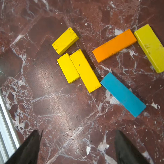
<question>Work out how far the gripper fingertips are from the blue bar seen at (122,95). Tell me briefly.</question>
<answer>About 0.162 meters.</answer>
